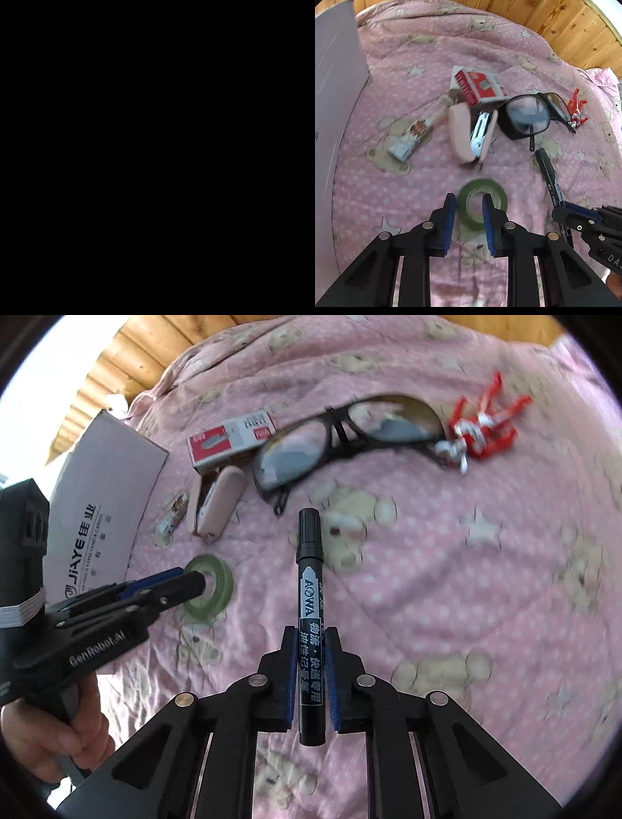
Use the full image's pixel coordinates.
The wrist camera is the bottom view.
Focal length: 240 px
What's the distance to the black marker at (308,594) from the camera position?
121 mm.
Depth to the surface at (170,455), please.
248 mm.
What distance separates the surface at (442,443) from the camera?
120 mm.
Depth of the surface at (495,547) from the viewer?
105 mm.
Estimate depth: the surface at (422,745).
54 mm.
